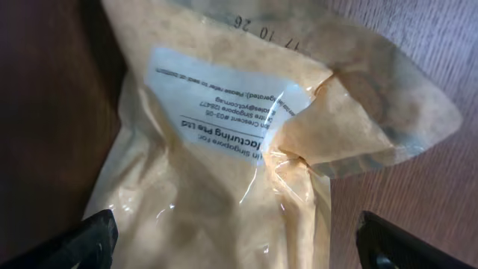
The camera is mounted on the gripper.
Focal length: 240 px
Question: As seen by the hand camera, should the hand move up or down to line up on the beige bag at (256, 119)?
a) down
b) up
Answer: b

